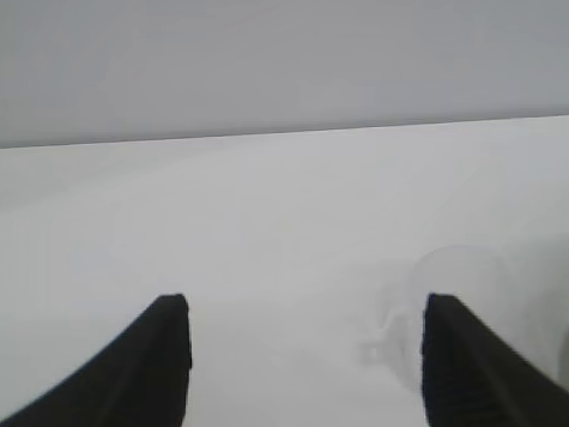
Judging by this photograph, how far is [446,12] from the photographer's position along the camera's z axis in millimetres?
540

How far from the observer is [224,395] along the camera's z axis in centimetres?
39.5

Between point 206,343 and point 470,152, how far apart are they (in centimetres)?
29.7

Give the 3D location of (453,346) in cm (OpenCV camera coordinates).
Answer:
(2.8, 2.2, 10.1)

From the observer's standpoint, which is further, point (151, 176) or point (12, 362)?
point (151, 176)

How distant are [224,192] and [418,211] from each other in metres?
0.164

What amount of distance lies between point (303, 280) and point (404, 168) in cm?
15.5

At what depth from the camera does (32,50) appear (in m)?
0.580

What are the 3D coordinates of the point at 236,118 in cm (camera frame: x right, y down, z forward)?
(-4.8, -9.7, 62.7)

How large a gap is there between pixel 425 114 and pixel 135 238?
31.1 cm

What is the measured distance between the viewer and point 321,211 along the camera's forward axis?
509 mm

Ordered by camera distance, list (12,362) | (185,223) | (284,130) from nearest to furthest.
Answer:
(12,362), (185,223), (284,130)

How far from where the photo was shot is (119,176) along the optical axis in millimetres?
547

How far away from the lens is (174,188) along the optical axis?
0.533m

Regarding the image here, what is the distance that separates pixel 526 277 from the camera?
0.456 metres

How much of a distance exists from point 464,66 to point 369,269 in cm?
23.8

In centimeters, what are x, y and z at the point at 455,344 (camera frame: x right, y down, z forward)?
(2.8, 2.1, 10.0)

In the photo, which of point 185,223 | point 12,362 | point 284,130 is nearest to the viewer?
point 12,362

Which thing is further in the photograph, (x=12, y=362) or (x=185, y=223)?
(x=185, y=223)

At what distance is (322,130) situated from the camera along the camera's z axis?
0.590 m

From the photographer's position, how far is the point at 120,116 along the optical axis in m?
0.629

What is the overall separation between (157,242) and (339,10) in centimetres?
25.5

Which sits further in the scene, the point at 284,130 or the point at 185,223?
the point at 284,130
